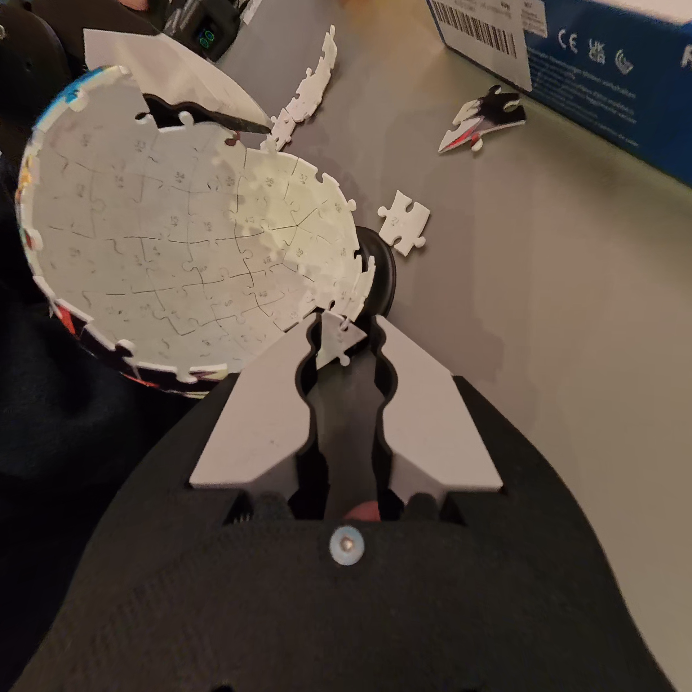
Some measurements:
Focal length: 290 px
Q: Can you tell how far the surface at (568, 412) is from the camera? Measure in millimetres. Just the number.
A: 102
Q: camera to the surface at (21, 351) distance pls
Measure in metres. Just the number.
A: 0.181
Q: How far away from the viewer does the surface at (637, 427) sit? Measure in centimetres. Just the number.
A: 9.1
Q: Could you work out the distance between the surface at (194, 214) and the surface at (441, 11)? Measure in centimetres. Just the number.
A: 16.4
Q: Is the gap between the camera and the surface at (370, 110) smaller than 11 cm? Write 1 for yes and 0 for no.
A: 0
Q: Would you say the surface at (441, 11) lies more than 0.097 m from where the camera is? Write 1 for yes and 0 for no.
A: 1
